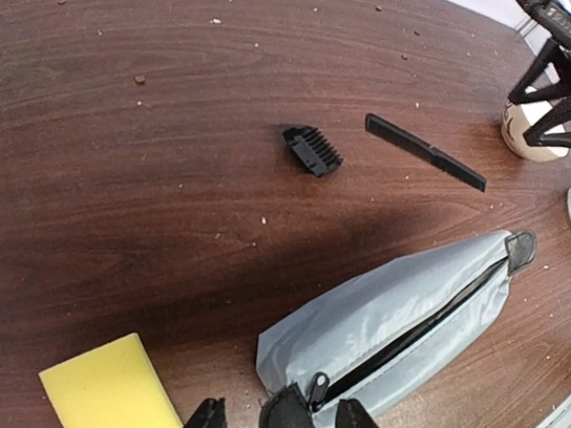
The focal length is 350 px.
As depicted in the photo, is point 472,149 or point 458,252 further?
point 472,149

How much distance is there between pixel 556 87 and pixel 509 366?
29.5 centimetres

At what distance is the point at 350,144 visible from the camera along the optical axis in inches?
13.28

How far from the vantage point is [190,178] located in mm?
275

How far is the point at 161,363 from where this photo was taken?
0.219 m

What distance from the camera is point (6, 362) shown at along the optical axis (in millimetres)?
181

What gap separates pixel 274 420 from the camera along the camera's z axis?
0.426 feet

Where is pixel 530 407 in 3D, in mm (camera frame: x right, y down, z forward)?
(286, 218, 297)

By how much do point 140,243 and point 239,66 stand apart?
0.201 metres

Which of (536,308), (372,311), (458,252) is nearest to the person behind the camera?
(372,311)

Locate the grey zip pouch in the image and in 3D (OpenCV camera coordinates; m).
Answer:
[395, 317], at (0.058, 0.054, 0.176)

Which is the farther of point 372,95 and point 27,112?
point 372,95

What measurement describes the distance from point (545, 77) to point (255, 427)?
86.0 centimetres

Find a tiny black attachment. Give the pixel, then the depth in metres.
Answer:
(312, 149), 0.310 metres

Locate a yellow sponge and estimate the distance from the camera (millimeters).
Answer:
[106,411], 170 millimeters

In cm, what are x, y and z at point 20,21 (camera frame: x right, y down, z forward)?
(-29.3, -22.1, 27.9)

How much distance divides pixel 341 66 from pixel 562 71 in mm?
239

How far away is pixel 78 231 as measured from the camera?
0.233 m

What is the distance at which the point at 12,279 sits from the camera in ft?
0.667

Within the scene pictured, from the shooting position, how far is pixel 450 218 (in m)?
0.346
